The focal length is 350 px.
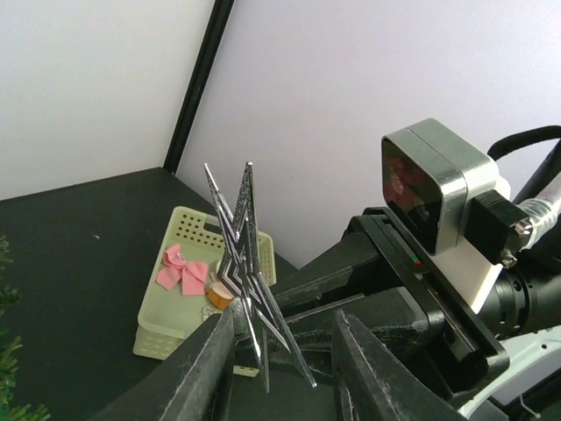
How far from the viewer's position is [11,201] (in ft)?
2.02

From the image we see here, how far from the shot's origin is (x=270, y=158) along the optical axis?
84.9 cm

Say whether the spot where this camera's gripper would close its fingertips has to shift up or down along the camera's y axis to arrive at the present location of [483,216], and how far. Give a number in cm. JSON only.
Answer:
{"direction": "up", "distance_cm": 3.2}

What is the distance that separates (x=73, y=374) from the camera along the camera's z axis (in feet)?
1.44

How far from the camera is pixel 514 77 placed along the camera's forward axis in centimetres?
60.1

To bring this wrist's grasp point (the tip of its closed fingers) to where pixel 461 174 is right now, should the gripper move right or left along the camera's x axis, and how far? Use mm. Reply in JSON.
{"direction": "right", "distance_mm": 63}

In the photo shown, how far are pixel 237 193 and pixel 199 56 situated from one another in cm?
35.0

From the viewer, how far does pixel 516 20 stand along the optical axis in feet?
1.90

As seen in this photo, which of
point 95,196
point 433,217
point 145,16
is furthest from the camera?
point 95,196

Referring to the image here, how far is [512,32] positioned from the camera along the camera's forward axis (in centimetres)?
58.4

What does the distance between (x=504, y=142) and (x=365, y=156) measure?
55.6cm

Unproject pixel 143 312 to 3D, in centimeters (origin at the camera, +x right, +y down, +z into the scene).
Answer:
(-18.7, 13.4, 46.0)

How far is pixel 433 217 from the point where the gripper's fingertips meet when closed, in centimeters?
7.6

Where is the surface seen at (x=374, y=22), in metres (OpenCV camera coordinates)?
(0.183, -0.375, 0.668)

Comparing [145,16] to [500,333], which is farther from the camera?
[145,16]

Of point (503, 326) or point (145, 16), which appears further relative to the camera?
point (145, 16)

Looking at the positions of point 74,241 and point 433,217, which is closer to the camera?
point 433,217

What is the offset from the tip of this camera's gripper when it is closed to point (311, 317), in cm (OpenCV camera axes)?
(1.2, 1.2, 5.4)

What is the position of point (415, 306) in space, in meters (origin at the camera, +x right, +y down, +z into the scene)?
(0.058, 0.040, 0.148)

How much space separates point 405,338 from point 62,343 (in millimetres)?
486

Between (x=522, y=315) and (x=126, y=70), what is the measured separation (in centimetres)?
75.9

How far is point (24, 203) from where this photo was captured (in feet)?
2.05

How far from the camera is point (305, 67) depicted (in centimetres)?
75.1

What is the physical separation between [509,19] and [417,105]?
19.4 cm

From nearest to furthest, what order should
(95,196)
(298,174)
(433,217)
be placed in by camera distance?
1. (433,217)
2. (95,196)
3. (298,174)

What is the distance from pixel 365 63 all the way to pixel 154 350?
0.65 meters

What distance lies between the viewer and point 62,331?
18.61 inches
